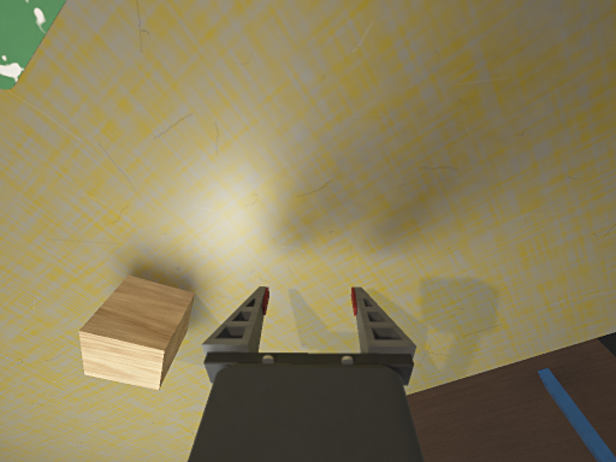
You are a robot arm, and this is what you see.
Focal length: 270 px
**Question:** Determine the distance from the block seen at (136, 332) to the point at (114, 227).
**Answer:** 70 millimetres

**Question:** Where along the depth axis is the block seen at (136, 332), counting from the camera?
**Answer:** 170 millimetres

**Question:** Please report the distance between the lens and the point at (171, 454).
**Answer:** 377 millimetres

